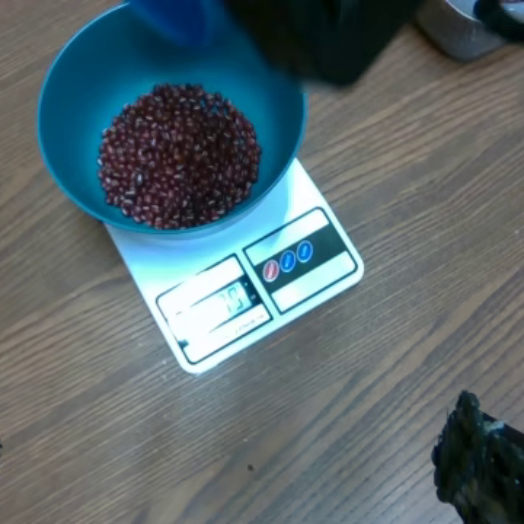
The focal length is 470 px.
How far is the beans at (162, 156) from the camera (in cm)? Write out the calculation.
Actual span ≈ 11.6 cm
Endpoints: (100, 153), (259, 161)
Span in pixels = sqrt((259 - 100)^2 + (161 - 153)^2) = 159 px
Depth = focal length * actual span / span in pixels = 470 * 11.6 / 159 = 34.3 cm
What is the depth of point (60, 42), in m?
0.429
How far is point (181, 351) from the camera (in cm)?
33.4
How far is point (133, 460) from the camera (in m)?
0.330
